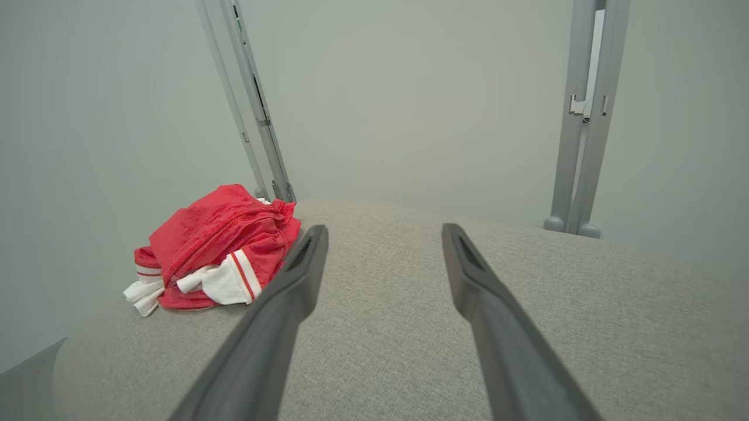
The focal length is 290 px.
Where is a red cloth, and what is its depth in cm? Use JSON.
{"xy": [227, 223], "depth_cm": 36.6}
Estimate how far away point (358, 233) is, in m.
0.454
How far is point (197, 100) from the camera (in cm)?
92.8
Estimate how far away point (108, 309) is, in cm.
40.2
